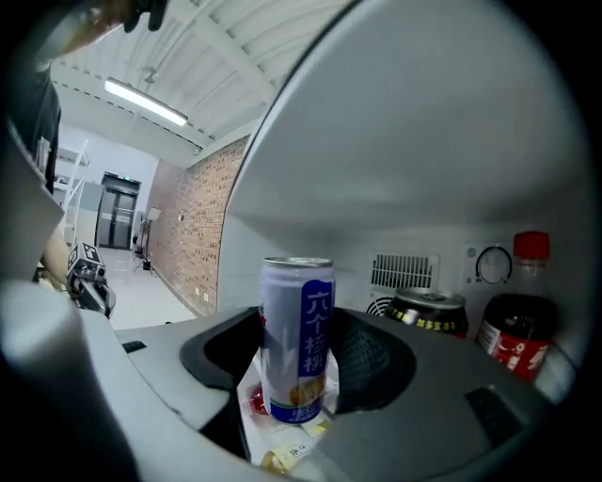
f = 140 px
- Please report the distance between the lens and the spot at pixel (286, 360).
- Along the camera's viewing axis, the spot at pixel (286, 360) is 69 millimetres out.
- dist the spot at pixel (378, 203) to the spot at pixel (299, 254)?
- The distance from the spot at pixel (378, 203) to the spot at pixel (299, 254) is 169 millimetres.
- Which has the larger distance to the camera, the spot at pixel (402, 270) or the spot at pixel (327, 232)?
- Between the spot at pixel (402, 270) and the spot at pixel (327, 232), the object deeper in the scene is the spot at pixel (327, 232).
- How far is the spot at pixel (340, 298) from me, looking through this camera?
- The depth of the spot at pixel (340, 298) is 266 millimetres.
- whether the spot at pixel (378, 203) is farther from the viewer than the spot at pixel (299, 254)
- no
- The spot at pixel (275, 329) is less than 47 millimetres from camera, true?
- no
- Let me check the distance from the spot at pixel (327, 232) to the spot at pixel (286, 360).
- As the crow flies, the spot at pixel (327, 232) to the spot at pixel (286, 360) is 227 millimetres.
